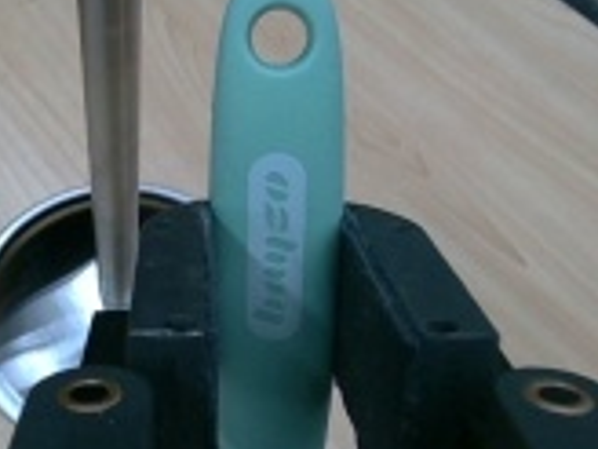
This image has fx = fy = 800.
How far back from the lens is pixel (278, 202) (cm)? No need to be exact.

10cm

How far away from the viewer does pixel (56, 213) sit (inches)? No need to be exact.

16in

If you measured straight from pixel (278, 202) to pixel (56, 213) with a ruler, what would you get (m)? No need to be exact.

0.32m

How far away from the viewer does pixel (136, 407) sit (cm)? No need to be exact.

7cm

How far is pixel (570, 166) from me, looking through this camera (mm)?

474mm

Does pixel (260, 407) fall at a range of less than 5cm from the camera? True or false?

false

